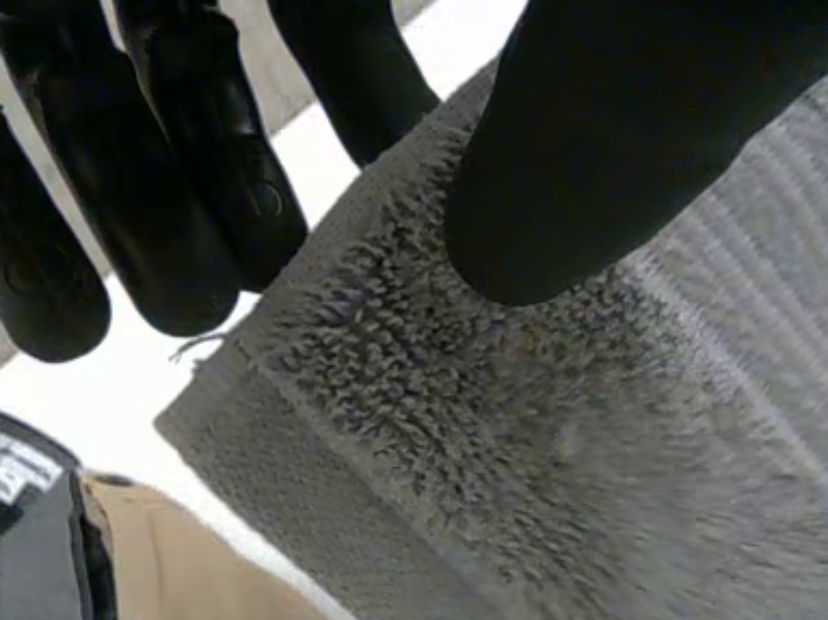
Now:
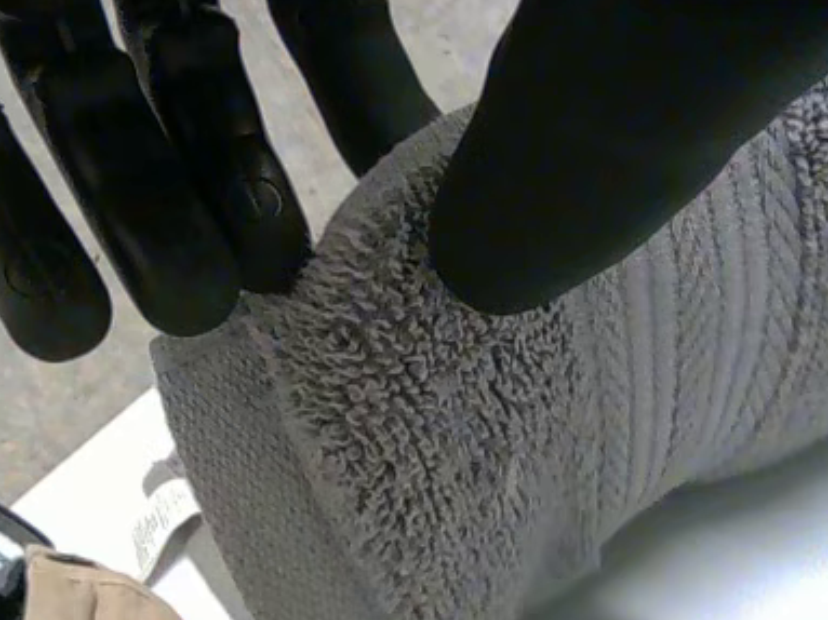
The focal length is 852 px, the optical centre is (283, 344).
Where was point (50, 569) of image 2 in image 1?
[106, 491]
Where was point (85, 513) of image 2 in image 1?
[61, 407]
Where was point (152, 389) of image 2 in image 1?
hidden
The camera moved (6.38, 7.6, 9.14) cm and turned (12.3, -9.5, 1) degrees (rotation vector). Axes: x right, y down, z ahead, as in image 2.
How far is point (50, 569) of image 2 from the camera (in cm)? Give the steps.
Match in image 1: (106, 491)
Lens distortion: small
With the camera's turn undone = (106, 491) rotated by (-12.3, 9.5, -1) degrees = (248, 687)
Parallax in x = 248 − 50 = 198 px
Pixels from centre = 248 − 283 = -35 px
Depth = (focal length × move right − pixels from centre × move ahead) / parallax = (852 × 6.38 − (-35) × 9.14) / 198 = (5435.76 − (-319.9)) / 198 = 5755.66 / 198 = 29.1 cm
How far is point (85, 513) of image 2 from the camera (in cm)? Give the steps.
Match in image 1: (61, 407)
Lens distortion: small
With the camera's turn undone = (61, 407) rotated by (-12.3, 9.5, -1) degrees = (204, 595)
Parallax in x = 204 − 85 = 119 px
Pixels from centre = 204 − 283 = -79 px
Depth = (focal length × move right − pixels from centre × move ahead) / parallax = (852 × 6.38 − (-79) × 9.14) / 119 = (5435.76 − (-722.06)) / 119 = 6157.82 / 119 = 51.7 cm
